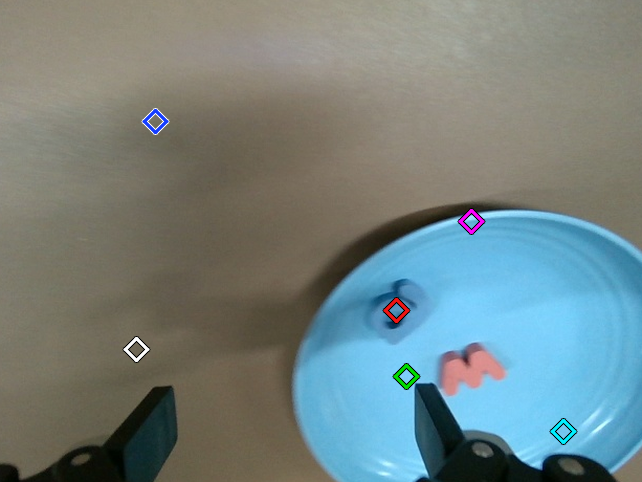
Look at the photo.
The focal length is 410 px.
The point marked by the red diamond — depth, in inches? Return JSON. {"value_in": 8.3}
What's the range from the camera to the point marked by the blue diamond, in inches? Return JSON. {"value_in": 7.3}
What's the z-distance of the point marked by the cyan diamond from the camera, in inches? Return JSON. {"value_in": 9.2}
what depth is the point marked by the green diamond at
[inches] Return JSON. {"value_in": 9.0}
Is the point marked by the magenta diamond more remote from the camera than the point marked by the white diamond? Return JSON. {"value": false}
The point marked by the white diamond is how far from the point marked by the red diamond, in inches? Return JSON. {"value_in": 5.8}
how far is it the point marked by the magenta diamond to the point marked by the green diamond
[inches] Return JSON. {"value_in": 4.0}
